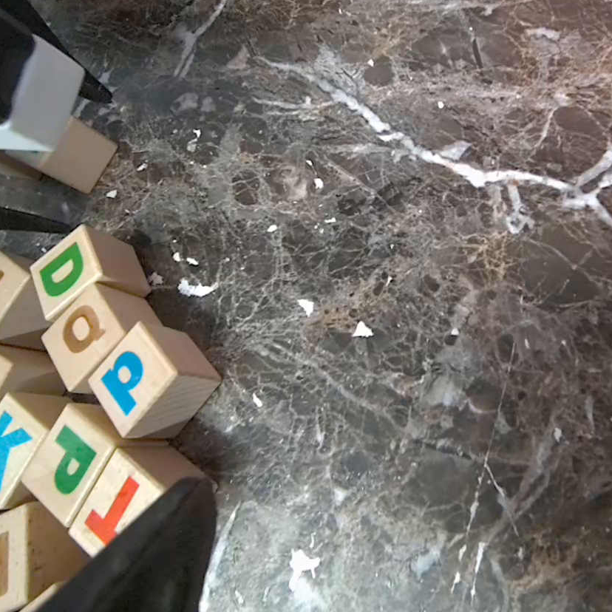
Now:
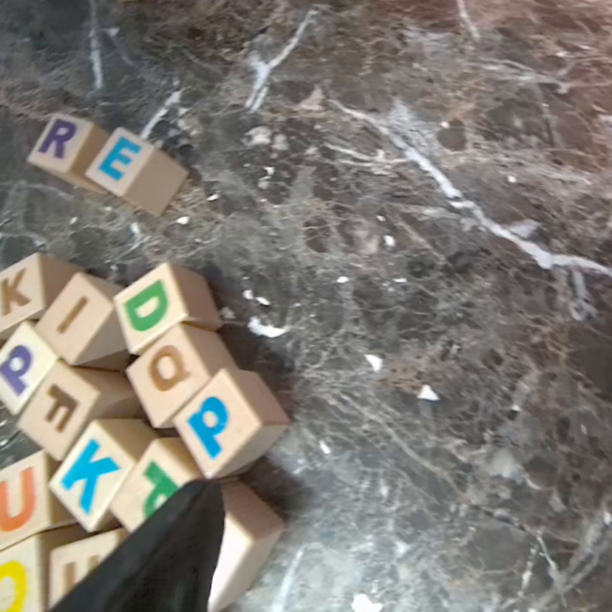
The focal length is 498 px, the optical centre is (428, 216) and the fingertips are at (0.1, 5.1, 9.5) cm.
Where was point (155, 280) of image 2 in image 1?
[71, 244]
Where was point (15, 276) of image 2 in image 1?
out of view
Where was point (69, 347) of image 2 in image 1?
out of view
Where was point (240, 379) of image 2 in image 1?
[158, 332]
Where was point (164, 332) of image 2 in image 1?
[79, 294]
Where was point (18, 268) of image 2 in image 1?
out of view
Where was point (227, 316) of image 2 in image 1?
[156, 281]
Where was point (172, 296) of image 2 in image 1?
[88, 257]
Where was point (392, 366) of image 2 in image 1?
[325, 307]
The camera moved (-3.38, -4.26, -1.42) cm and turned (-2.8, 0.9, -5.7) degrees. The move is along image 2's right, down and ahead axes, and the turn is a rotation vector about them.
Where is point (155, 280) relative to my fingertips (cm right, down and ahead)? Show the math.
Match in image 1: (71, 244)
Lens distortion: small
Corrected for the turn = (71, 244) rotated by (2.8, -0.9, 5.7) degrees = (59, 183)
Disparity in y = 183 - 280 = -97 px
Pixels from centre = 183 - 216 = -33 px
Depth = (focal length * move down - pixels from centre * move ahead) / disparity = (498 * (-4.26) - (-33) * (-1.42)) / (-97) = (-2121.48 - 46.86) / (-97) = -2168.34 / (-97) = 22.4 cm
Right of the camera ≈ -12.3 cm
Down from the camera ≈ 2.7 cm
Offset = (right, down, depth) - fingertips = (-12.3, 2.7, 22.4) - (0.1, 5.1, 9.5) = (-12.4, -2.4, 12.9) cm
Between the fingers? no
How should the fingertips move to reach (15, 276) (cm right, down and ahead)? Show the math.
Match in image 1: out of view, so can't triangulate
Depth ≈ 24.5 cm
Right of the camera ≈ -20.4 cm
Down from the camera ≈ 2.8 cm
Offset = (right, down, depth) - fingertips = (-20.4, 2.8, 24.5) - (0.1, 5.1, 9.5) = (-20.5, -2.3, 15.0) cm
Between the fingers? no
